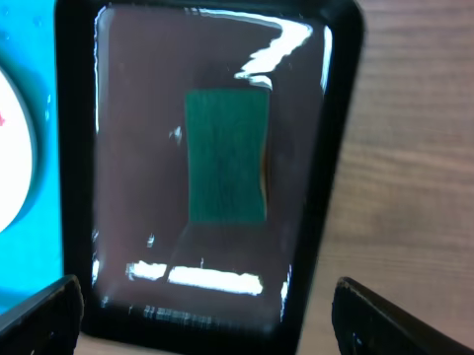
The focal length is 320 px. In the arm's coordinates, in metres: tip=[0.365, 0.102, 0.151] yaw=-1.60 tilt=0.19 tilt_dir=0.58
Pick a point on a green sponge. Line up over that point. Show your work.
Green sponge: at (226, 111)
Spot straight below the gripper: (228, 174)
Offset right in the image: about -0.001 m
Offset up in the image: about 0.044 m
Image right, in the arm's axes = (cos(yaw), sin(yaw)) = (cos(-1.60), sin(-1.60)) = (-0.029, -1.000)
Image up, in the arm's axes = (-sin(yaw), cos(yaw)) = (1.000, -0.029)
Move = offset right * image right + offset up * image up = -0.001 * (-0.029, -1.000) + 0.044 * (1.000, -0.029) = (0.044, 0.000) m
New position = tip + move = (0.365, 0.102) + (0.044, 0.000) = (0.409, 0.102) m
Distance to move = sqrt(0.044^2 + 0.000^2) = 0.044 m
Lined up before the move (within 0.02 m)? 0.044 >= 0.02, so no
